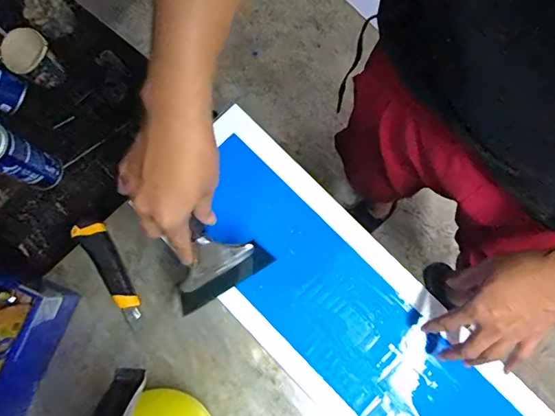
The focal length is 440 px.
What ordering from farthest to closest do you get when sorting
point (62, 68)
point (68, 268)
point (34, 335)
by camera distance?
point (62, 68), point (68, 268), point (34, 335)

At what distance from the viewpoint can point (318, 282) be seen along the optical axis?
58.2 cm

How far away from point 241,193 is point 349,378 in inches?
10.87

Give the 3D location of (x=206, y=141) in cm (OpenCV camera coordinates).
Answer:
(-6.0, -5.7, 37.4)

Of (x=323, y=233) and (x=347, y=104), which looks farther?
(x=347, y=104)

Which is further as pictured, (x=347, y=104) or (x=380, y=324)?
(x=347, y=104)

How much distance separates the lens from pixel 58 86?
80.6 centimetres

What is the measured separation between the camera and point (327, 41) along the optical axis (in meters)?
1.447

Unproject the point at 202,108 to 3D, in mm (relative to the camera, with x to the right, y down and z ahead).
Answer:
(-62, -82, 363)

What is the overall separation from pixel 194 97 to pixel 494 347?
0.403 m

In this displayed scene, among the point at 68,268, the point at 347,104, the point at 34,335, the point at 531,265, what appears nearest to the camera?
the point at 531,265

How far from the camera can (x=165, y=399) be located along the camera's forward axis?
540 millimetres

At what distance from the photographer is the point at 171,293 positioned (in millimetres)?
587

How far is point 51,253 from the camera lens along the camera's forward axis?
2.576 feet

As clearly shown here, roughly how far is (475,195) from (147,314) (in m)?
0.428

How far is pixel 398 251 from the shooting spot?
1350 mm

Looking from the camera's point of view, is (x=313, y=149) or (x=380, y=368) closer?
(x=380, y=368)

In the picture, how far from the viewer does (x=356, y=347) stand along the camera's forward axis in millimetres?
565

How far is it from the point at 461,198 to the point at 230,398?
1.243 ft

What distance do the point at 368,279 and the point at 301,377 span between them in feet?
0.498

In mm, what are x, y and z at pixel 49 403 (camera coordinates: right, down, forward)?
(-289, 247, 563)

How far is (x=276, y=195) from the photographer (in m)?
0.603

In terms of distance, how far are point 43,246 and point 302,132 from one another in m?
0.863
